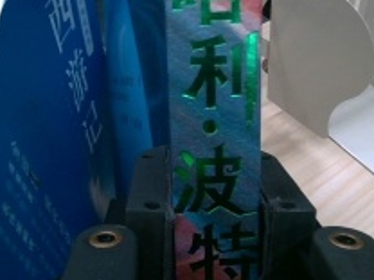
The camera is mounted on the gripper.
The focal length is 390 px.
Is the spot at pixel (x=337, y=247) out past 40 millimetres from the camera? Yes
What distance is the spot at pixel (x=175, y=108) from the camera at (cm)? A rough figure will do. 8 centimetres
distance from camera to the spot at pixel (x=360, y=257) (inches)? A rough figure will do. 3 inches
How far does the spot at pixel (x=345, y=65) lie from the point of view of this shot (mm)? 280 millimetres
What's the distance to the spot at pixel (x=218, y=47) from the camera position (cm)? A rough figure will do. 7 centimetres
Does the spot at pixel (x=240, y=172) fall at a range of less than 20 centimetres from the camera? Yes
